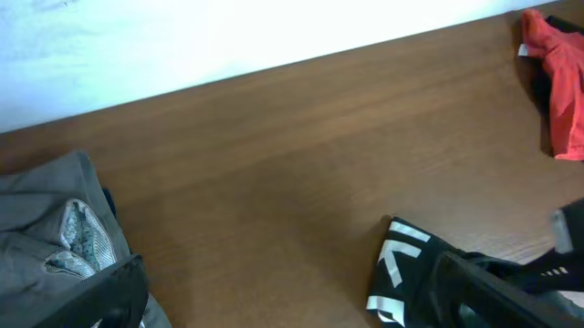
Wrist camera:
**Question:** Which way is the grey garment at (x=39, y=190) from the gripper, left or right?
**Answer:** left

**Question:** fingertips to the grey garment at (x=39, y=190), forward component along the gripper's pointing direction only? (Unit: millimetres) Just the number.
**Answer:** 205

